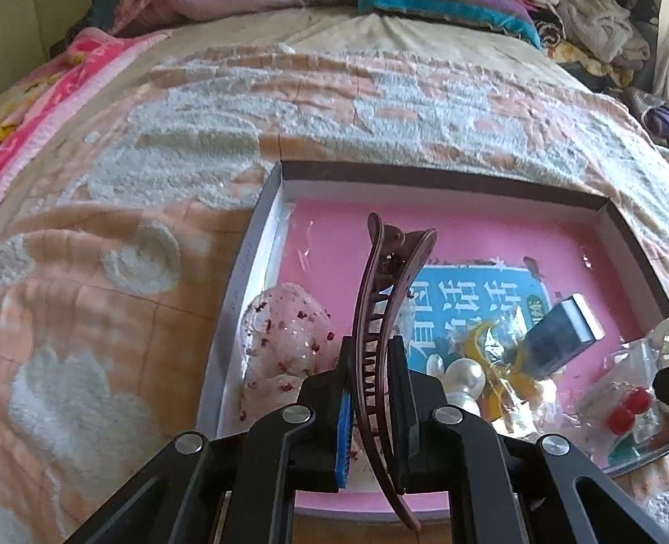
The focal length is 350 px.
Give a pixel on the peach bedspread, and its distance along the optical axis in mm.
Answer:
[89, 255], 229 mm

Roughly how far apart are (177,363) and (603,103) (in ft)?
2.654

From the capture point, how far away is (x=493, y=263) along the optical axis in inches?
9.24

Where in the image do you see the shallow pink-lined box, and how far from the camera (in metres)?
(629,242), 0.218 metres

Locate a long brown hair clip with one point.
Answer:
(388, 324)

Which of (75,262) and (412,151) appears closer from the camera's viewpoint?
(75,262)

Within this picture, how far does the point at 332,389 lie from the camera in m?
0.093

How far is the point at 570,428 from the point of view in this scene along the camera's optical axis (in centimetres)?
14.7

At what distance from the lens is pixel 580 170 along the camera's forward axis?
1.089 feet

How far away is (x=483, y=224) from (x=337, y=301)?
0.138m

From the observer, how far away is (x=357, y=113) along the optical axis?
0.379 metres

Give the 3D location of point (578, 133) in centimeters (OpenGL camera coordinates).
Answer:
(37.1, 21.5, -40.7)

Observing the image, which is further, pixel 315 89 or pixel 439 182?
pixel 315 89

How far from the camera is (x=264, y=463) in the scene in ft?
0.206

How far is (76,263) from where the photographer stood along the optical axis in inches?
8.88

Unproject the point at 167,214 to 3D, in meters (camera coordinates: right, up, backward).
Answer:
(-0.136, 0.045, -0.255)

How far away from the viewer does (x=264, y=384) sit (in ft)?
0.517

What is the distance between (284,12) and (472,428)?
1.178 meters

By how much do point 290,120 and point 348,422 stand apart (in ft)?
1.150

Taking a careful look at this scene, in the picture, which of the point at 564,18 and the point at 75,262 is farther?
the point at 564,18
